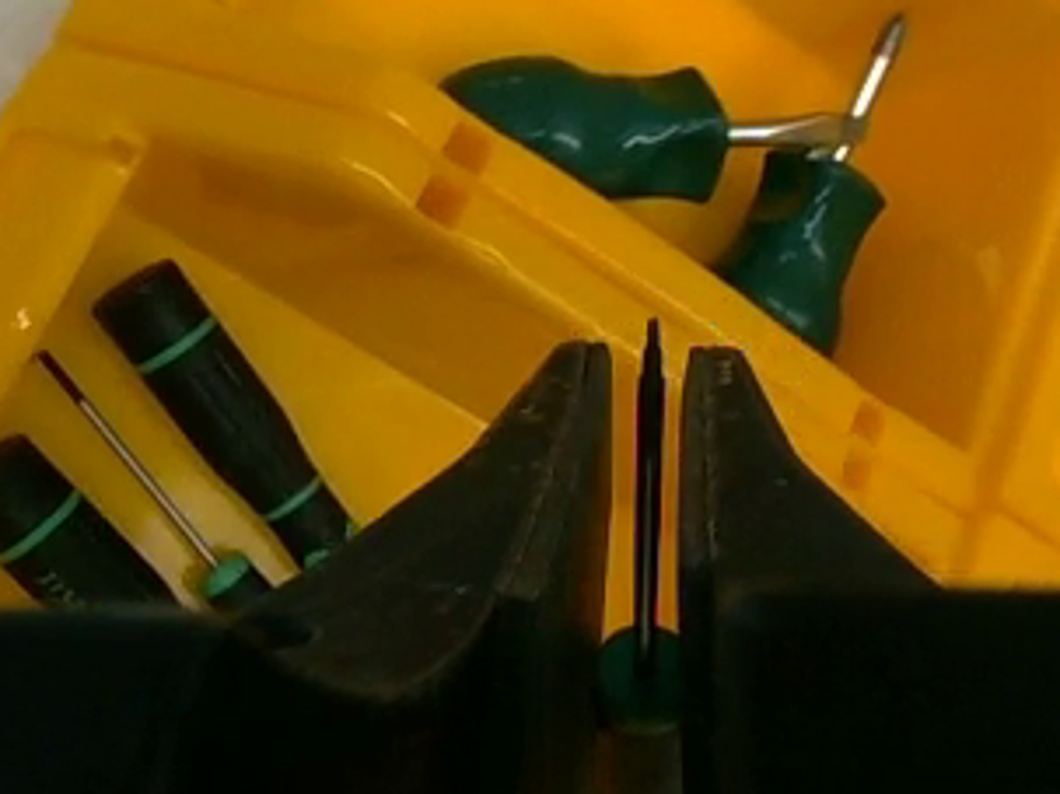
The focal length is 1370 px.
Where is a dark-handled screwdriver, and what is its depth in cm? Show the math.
Position in the image: (155, 316)
Opposite edges: (193, 442), (268, 385)
Span in pixels = √((268 - 193)² + (442 - 385)²) = 94 px
True span ≈ 1.6 cm
Distance = focal length · true span / span in pixels = 1370 · 1.6 / 94 = 23.3 cm
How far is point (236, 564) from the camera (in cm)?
23.8
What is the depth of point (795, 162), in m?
0.296
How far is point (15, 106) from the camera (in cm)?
20.6
